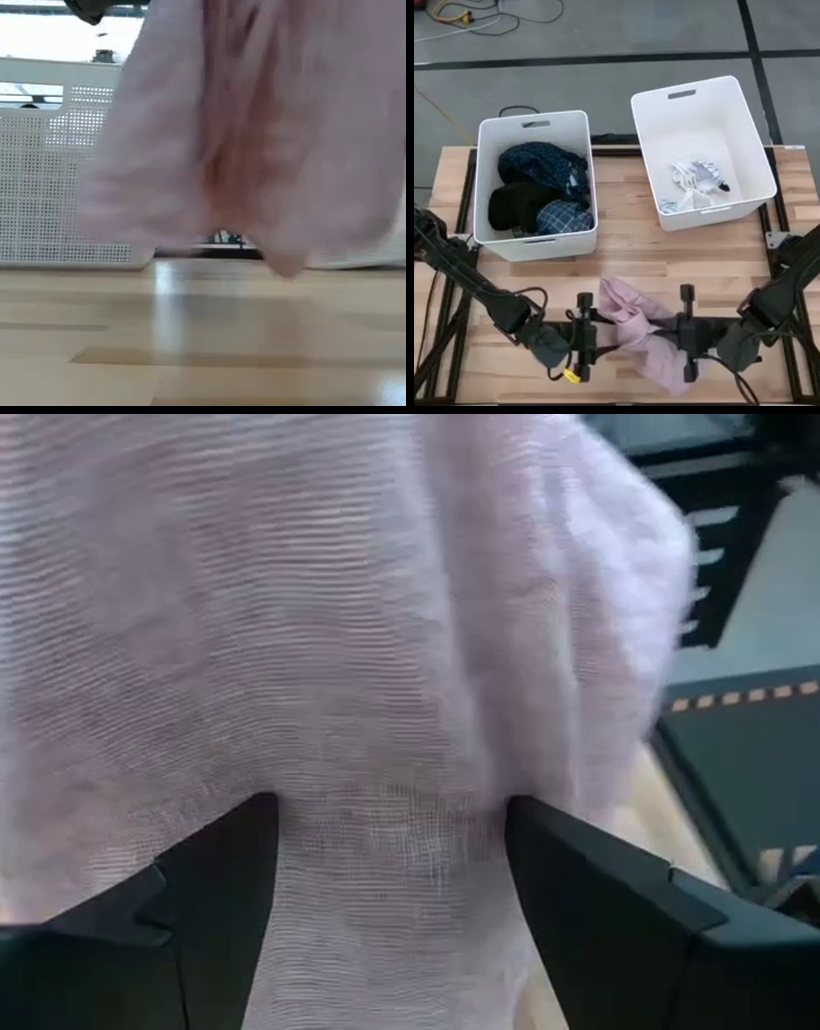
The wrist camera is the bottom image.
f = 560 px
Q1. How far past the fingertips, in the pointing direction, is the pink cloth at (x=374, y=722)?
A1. 5 mm

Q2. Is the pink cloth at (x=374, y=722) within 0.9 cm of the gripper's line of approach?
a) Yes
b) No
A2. b

